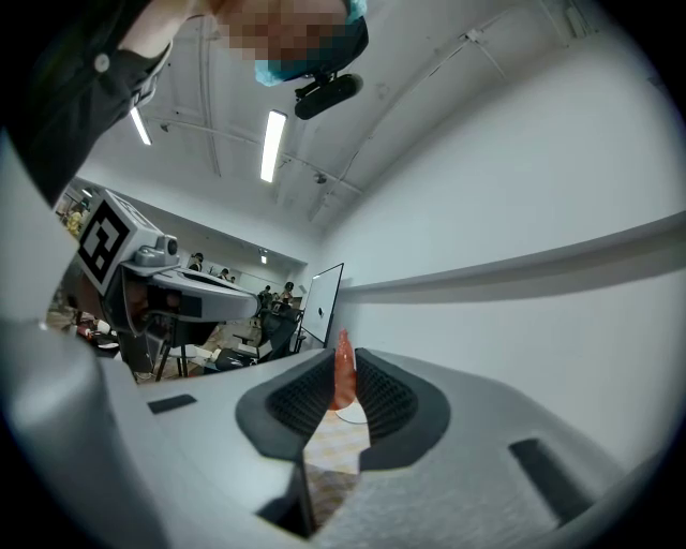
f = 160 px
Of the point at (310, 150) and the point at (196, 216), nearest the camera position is the point at (310, 150).
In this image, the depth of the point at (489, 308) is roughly 2.2 ft.
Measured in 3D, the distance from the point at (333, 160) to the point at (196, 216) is 10.2 ft.
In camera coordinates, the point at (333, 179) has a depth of 7.2 ft.
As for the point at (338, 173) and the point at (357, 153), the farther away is the point at (338, 173).
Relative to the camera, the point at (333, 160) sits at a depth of 6.9 ft.
